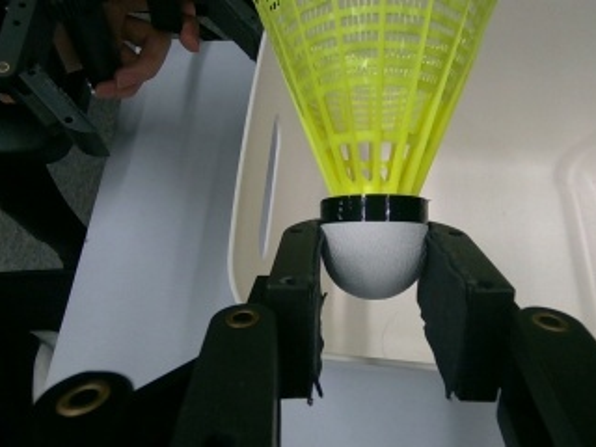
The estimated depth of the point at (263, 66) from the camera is 19 cm.
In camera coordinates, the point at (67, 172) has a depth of 113 cm.
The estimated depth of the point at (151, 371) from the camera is 28 cm.
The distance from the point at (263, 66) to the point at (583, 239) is 26 cm.
